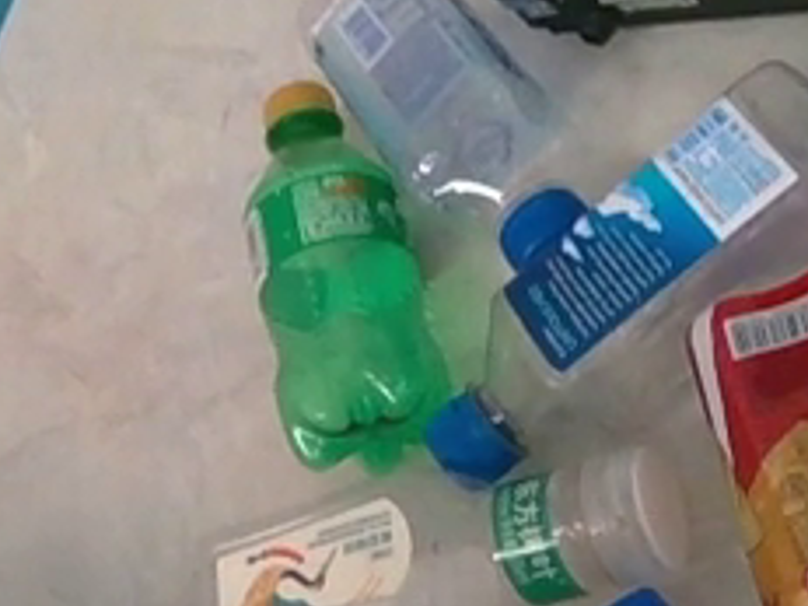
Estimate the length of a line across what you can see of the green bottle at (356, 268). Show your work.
True size: about 6.0 cm
Edges: (260, 296), (418, 251)
Size in pixels = sqrt((418 - 260)^2 + (296 - 251)^2) = 164 px
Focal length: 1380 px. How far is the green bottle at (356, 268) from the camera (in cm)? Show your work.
Depth = focal length * true size / size in pixels = 1380 * 6.0 / 164 = 50.5 cm
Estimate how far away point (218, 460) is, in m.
0.571
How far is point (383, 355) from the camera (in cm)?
47.0
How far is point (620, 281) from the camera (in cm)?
40.9
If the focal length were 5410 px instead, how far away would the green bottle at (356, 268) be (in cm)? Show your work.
Depth = focal length * true size / size in pixels = 5410 * 6.0 / 164 = 197.9 cm
